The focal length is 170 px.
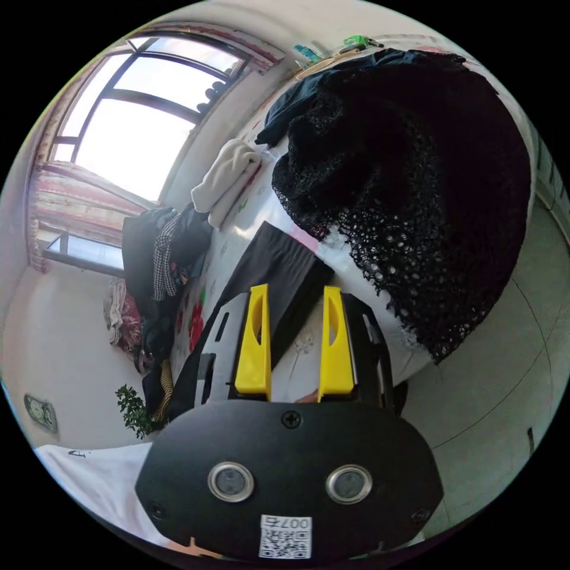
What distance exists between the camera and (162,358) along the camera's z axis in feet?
3.768

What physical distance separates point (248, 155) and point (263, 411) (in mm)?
692

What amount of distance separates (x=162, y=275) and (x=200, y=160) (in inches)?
67.90

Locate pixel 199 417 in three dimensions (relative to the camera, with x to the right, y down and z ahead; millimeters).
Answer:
(-30, 44, 43)

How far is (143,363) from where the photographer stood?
144.4 centimetres

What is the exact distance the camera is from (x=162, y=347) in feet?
3.704

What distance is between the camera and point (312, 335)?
0.683 ft

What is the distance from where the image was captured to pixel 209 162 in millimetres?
1544

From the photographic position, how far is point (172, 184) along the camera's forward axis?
5.074 ft

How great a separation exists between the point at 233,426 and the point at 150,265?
3.036 ft

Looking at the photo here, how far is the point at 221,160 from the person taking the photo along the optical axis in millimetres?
499

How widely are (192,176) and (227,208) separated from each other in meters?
1.706

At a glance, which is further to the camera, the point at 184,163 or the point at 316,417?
the point at 184,163

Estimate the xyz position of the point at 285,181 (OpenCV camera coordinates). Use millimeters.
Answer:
(2, -225, 299)

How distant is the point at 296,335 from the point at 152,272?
2.792 ft

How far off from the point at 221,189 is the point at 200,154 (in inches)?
66.96

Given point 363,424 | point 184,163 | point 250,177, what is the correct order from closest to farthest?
point 363,424 < point 250,177 < point 184,163

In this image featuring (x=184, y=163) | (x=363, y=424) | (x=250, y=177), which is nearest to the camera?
(x=363, y=424)

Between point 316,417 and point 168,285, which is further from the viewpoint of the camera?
point 168,285

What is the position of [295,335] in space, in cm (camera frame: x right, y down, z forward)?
(1.6, 6.2, 22.6)

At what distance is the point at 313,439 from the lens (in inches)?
1.51

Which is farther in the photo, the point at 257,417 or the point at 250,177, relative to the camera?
the point at 250,177

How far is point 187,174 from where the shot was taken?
1.532 meters
